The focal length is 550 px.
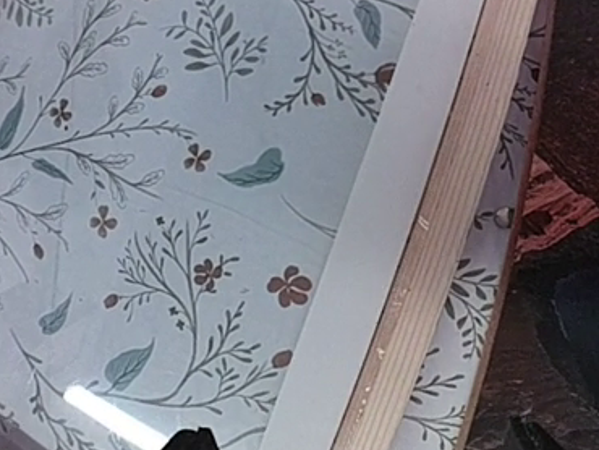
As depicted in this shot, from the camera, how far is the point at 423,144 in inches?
8.30

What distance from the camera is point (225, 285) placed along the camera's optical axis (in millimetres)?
226

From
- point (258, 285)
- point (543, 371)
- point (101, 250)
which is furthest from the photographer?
point (101, 250)

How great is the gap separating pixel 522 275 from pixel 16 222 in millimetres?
236

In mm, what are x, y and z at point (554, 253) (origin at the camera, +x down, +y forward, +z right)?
(12, 190, 94)

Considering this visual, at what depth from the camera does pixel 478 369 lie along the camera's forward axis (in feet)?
0.640

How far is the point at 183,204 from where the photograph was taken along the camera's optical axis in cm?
23.4

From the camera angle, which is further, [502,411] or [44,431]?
[44,431]

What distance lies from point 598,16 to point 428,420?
0.176 m

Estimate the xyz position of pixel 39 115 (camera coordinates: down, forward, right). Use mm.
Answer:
(-53, 260, -135)

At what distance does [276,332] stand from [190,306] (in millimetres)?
39

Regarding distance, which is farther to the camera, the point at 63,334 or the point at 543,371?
the point at 63,334

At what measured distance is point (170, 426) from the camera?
0.746ft

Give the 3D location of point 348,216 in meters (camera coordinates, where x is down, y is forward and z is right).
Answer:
(-0.003, 0.216, 0.019)

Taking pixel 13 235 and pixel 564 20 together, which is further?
pixel 13 235

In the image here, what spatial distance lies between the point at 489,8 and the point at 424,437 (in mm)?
171

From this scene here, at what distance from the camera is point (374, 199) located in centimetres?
21.4

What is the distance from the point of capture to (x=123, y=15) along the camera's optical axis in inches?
9.95

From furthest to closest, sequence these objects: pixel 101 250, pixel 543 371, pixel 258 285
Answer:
pixel 101 250 > pixel 258 285 > pixel 543 371

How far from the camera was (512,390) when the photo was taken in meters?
0.190

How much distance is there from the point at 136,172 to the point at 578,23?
0.201 metres

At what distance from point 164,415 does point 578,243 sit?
7.24 inches

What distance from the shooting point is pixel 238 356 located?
22.2cm
